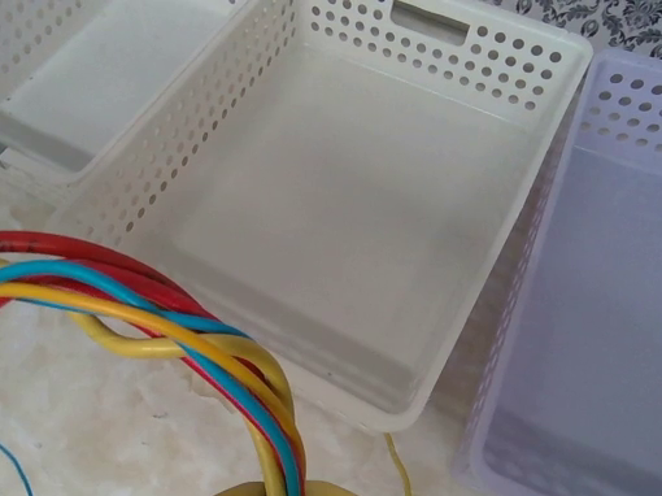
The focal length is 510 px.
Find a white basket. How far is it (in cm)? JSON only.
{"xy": [327, 181], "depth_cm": 42.6}
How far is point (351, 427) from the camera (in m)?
0.345
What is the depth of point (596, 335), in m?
0.363
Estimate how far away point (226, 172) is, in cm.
43.4
